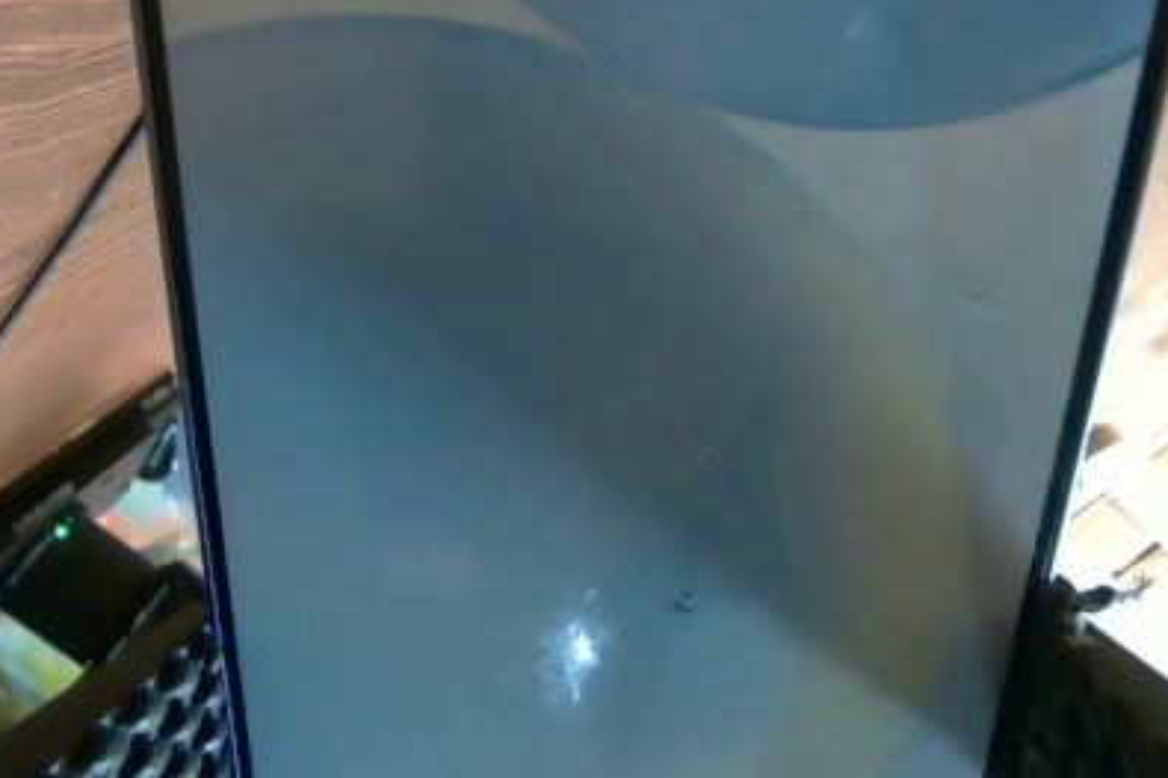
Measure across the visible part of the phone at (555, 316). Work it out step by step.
Real size ≈ 7.7 cm
Edge pixels: (172, 316), (1110, 316)
Size in the image = 1110 − 172 = 938 px
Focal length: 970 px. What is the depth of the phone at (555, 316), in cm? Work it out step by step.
Distance = focal length × real size ÷ size in the image = 970 × 7.7 ÷ 938 = 8.0 cm
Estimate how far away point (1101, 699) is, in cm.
8.1
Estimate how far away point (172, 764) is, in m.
0.084
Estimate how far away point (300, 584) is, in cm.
9.0
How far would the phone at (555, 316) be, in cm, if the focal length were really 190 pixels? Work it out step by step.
Distance = focal length × real size ÷ size in the image = 190 × 7.7 ÷ 938 = 1.6 cm
